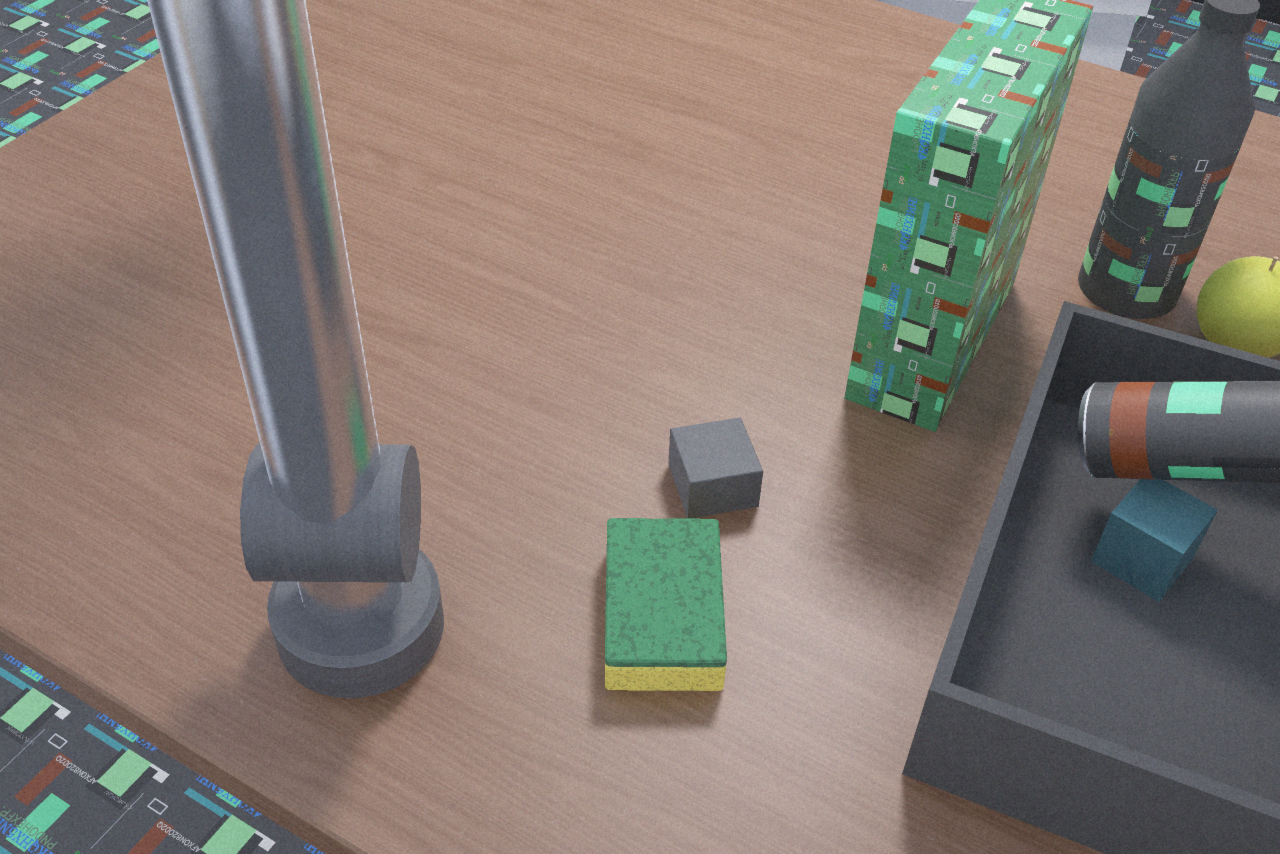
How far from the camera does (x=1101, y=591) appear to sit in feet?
2.38

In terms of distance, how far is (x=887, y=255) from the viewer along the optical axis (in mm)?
745

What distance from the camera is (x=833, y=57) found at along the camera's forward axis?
1.12 m

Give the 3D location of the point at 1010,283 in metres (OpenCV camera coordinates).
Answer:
(0.251, -0.097, 0.895)

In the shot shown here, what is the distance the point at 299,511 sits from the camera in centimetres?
59.6

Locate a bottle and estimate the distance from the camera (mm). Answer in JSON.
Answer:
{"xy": [1172, 168], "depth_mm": 811}

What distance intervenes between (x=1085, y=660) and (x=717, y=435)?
23.4 cm

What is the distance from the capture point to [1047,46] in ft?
2.40

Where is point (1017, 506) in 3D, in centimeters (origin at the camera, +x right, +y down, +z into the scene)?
(22.0, 4.6, 76.9)

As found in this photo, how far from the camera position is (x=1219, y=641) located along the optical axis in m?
0.70

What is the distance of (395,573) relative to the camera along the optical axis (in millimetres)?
614

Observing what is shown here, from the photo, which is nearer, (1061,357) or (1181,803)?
(1181,803)

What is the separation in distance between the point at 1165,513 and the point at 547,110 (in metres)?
0.58

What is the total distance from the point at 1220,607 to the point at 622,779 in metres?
0.34

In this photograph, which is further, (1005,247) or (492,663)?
(1005,247)

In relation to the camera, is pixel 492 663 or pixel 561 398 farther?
pixel 561 398

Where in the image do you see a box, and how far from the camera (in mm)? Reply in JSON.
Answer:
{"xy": [960, 202], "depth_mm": 700}

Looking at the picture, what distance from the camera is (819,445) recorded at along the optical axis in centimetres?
80.5

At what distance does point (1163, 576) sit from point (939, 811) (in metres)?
0.19
